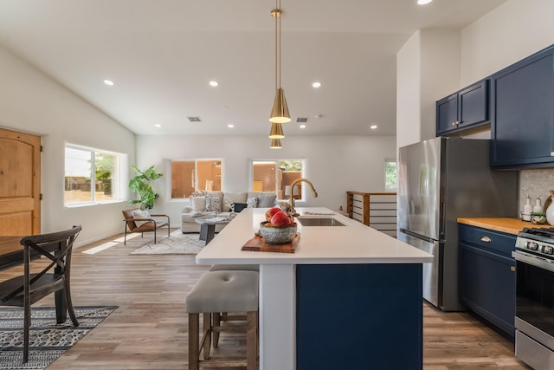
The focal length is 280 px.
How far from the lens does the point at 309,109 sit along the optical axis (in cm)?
561

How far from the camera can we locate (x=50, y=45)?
3787mm

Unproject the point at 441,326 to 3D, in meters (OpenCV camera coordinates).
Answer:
(1.38, 1.18, 2.32)

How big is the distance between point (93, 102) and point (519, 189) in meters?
6.71

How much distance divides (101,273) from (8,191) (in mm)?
1884

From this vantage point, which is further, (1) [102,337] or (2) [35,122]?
(2) [35,122]

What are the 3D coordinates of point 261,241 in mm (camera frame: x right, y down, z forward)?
(-87, 323, 1592)

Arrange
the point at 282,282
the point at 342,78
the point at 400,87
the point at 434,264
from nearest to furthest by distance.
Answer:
the point at 282,282 < the point at 434,264 < the point at 400,87 < the point at 342,78

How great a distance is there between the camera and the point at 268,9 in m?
2.93

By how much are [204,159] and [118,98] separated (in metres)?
2.61

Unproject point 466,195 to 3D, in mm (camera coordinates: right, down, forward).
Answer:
(1718, 94, 2518)

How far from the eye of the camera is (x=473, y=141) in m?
2.52

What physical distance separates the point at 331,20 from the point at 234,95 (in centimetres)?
245

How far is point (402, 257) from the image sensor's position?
131cm

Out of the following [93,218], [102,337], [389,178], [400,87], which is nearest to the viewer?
[102,337]

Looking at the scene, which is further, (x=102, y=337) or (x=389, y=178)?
(x=389, y=178)

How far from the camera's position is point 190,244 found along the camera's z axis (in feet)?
17.0

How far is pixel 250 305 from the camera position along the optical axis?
1.48m

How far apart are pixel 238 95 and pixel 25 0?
9.59ft

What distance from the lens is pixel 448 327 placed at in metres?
2.31

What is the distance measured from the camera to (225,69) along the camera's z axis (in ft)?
14.0

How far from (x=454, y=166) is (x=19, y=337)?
3854 millimetres

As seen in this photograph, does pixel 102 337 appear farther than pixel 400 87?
No
